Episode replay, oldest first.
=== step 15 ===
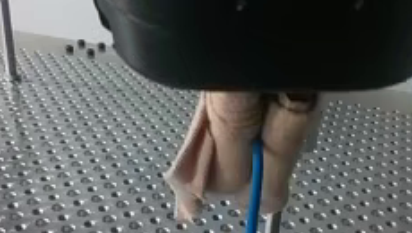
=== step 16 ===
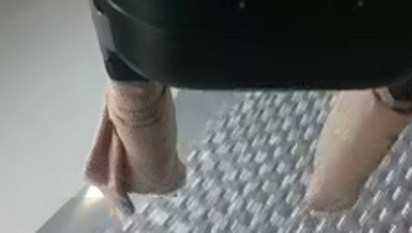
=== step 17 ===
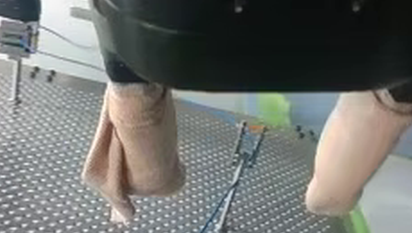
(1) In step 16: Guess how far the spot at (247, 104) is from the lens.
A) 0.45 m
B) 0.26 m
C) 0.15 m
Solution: A
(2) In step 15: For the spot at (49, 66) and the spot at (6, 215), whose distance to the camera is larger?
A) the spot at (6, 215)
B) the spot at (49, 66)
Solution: B
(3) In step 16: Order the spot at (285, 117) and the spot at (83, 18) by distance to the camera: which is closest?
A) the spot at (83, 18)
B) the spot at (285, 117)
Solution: B
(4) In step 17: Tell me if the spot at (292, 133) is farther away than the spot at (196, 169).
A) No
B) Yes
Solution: B
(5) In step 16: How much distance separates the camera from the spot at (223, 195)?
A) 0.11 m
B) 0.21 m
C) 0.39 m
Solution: C
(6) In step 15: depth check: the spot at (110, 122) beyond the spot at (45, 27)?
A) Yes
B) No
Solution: B
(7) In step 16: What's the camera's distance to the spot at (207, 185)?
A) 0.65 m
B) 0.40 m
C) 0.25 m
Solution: B
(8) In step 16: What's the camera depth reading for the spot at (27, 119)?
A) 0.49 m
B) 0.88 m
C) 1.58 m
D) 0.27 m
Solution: A
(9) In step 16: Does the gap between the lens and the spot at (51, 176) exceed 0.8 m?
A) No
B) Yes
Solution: A
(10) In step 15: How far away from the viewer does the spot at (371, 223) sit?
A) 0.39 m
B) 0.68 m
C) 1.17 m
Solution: A
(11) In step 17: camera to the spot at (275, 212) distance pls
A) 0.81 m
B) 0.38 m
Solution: A
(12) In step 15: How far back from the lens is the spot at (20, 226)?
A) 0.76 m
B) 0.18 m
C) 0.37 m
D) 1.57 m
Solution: C
